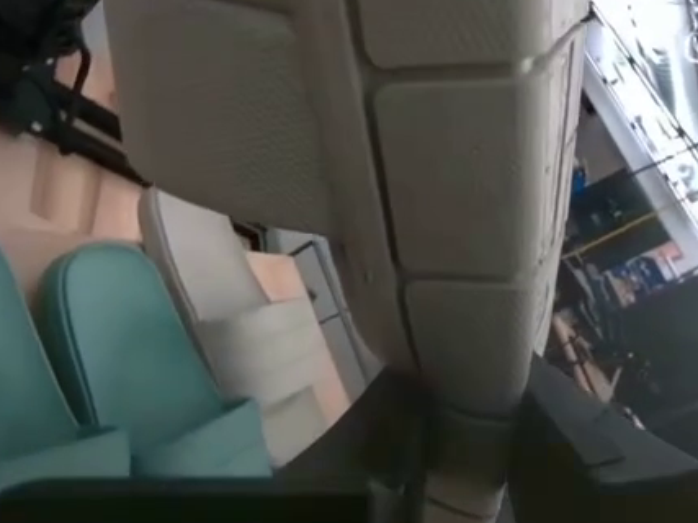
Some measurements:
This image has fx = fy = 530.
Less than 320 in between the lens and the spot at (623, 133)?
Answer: Yes
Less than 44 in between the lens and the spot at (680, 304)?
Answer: No
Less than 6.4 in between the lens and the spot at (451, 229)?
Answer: Yes
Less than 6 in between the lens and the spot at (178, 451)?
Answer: No
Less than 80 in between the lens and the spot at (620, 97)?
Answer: No
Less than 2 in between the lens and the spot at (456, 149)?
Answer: No
